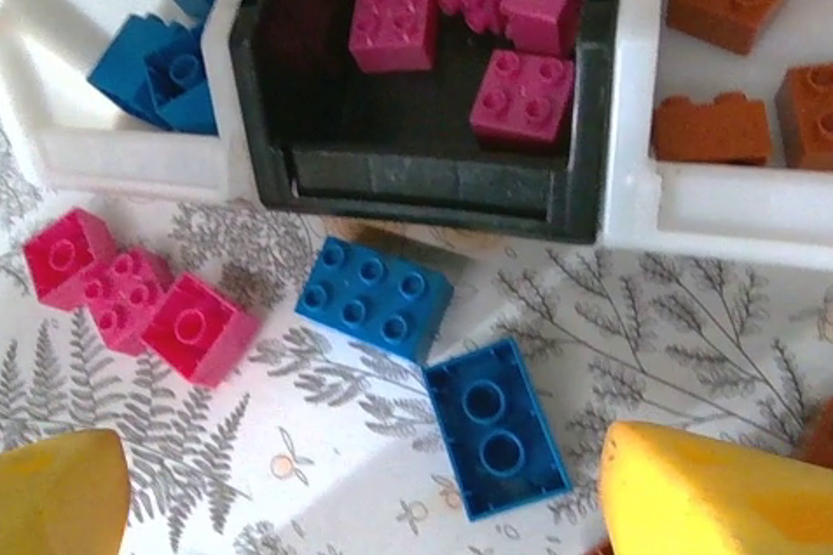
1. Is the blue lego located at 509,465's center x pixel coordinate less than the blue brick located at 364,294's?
no
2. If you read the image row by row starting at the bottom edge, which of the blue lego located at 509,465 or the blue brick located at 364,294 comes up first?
the blue lego
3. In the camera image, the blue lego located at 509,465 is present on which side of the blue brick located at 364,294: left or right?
right
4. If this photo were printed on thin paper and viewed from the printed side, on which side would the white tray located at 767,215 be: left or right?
right
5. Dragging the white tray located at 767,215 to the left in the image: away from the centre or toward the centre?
toward the centre
